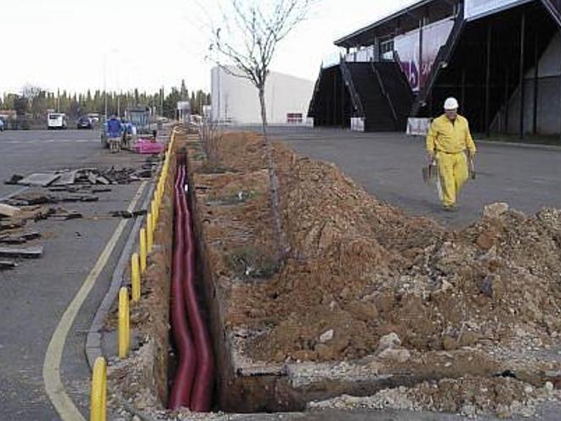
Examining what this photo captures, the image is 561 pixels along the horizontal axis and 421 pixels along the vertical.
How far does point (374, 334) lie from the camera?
6235 mm

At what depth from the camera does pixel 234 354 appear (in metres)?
6.38

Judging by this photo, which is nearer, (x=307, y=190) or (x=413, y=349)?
(x=413, y=349)

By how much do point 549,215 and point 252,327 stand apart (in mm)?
3152

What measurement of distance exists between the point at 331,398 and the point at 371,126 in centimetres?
5204

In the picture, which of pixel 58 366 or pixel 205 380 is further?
pixel 205 380

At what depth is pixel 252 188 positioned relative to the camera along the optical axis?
16712mm

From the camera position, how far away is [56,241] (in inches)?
477

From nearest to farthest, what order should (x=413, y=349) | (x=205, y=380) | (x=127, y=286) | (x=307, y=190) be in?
1. (x=413, y=349)
2. (x=205, y=380)
3. (x=127, y=286)
4. (x=307, y=190)

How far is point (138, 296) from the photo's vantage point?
7.81m

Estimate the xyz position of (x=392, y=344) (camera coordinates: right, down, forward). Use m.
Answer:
(0.82, 0.98, 5.99)

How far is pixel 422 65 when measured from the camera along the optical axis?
163 ft

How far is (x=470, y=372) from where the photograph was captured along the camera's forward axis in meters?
5.61

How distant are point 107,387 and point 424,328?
2433 mm

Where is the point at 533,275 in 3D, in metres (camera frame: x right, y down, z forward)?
(2.20, 0.57, 7.07)

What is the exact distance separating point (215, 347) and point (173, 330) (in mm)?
949

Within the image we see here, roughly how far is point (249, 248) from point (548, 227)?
147 inches

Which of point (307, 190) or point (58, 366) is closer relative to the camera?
point (58, 366)

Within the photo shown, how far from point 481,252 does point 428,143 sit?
5.51 meters

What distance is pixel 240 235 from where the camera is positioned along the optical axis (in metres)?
11.6

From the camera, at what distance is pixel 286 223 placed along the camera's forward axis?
10.6 metres

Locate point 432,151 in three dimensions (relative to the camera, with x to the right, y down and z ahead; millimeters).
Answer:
(2370, -916, 12755)

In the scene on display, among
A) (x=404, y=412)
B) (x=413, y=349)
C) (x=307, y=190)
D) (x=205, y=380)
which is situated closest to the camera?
(x=404, y=412)
